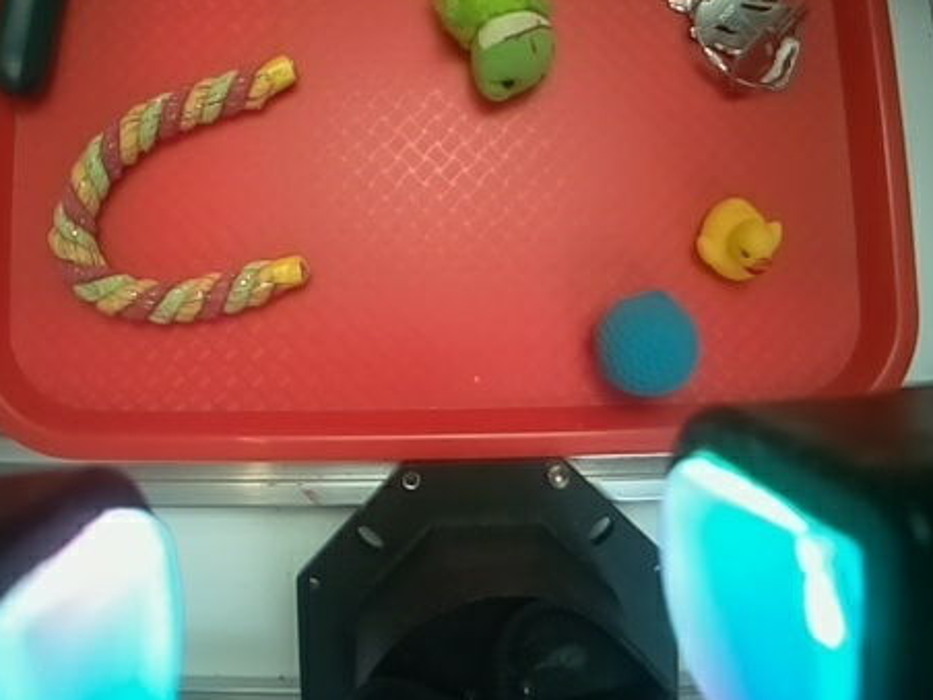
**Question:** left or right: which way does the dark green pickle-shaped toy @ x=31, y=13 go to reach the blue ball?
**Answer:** right

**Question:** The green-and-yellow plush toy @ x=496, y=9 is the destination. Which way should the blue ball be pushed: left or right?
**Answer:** left

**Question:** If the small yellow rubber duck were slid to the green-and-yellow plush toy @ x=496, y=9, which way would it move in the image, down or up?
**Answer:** up

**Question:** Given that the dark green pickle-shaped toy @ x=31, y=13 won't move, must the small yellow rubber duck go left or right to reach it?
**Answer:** left

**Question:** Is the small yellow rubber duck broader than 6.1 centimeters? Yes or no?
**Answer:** no

